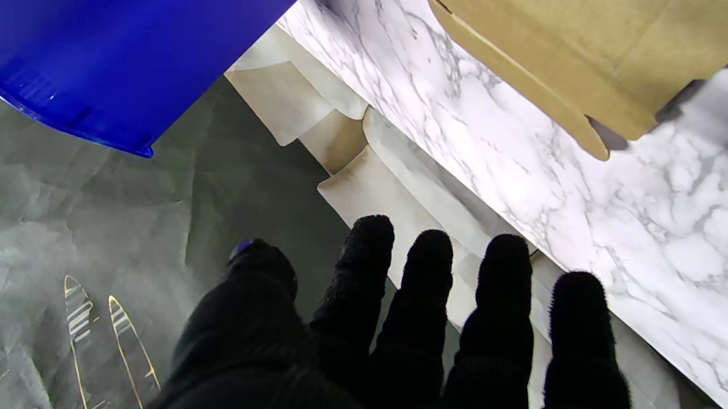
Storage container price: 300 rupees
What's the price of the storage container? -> 300 rupees
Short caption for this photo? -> Black-gloved hand near a marbled surface
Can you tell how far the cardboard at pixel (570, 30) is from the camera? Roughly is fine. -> I'd estimate 16 centimeters.
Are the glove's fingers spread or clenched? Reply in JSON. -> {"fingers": "spread"}
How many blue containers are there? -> There is one blue container.
